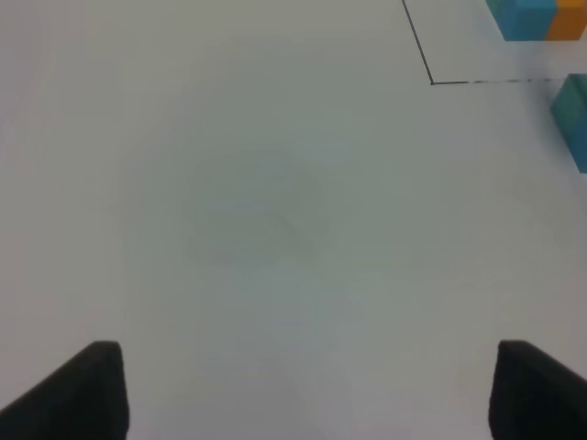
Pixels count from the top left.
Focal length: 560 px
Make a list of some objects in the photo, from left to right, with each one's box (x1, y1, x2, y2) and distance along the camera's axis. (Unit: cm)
- blue block: [496, 0, 558, 41]; 53.8 cm
- orange block: [545, 0, 587, 40]; 54.0 cm
- blue block: [568, 114, 587, 173]; 45.5 cm

